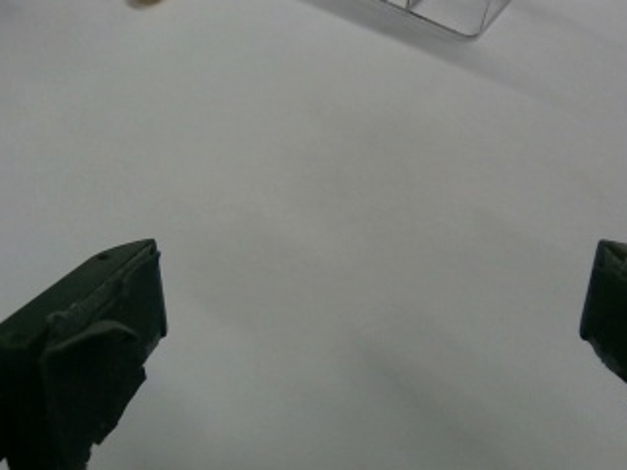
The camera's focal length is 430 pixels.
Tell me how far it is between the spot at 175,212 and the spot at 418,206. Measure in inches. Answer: 4.3in.
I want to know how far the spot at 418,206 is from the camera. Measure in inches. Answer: 7.4in.
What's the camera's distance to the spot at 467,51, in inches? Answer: 9.0in.
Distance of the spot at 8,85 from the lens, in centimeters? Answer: 23.8cm.
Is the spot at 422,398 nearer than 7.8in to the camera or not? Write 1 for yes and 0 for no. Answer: 1
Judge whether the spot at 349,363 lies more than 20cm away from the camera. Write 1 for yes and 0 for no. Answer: 0
